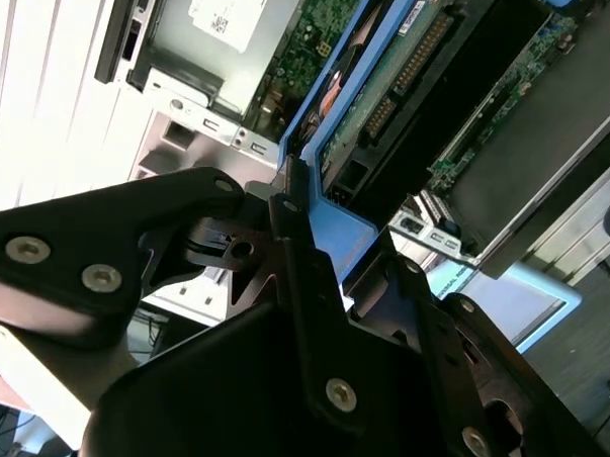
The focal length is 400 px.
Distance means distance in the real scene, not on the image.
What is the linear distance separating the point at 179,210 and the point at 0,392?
0.05 m

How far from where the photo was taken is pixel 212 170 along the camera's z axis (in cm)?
11.4

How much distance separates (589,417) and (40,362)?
270.8 centimetres

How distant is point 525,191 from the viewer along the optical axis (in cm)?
33.8

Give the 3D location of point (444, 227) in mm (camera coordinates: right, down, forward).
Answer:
(120, 0, 345)

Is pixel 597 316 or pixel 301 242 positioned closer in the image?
pixel 301 242

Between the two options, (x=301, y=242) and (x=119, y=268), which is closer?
(x=119, y=268)

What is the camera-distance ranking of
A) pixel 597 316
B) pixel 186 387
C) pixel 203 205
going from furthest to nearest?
1. pixel 597 316
2. pixel 203 205
3. pixel 186 387

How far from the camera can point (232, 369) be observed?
0.228 ft

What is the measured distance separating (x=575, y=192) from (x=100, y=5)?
46.7 centimetres

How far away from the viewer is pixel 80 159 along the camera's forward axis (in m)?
0.48

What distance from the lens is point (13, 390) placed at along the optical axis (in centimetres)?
7.7

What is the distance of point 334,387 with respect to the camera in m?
0.07

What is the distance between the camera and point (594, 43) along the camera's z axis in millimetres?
365

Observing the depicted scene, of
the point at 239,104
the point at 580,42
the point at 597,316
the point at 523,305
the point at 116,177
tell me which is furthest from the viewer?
the point at 597,316

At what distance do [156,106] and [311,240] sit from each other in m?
0.22

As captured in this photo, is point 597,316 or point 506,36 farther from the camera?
point 597,316

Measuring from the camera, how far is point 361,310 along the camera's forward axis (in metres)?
0.13

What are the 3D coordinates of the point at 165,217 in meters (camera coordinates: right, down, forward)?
(-0.032, -0.002, 0.091)

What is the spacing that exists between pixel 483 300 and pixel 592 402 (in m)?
2.06

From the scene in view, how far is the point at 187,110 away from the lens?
281 mm

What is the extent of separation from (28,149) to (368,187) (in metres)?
0.49

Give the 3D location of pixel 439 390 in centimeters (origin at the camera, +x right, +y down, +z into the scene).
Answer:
(2.7, 3.3, 8.0)
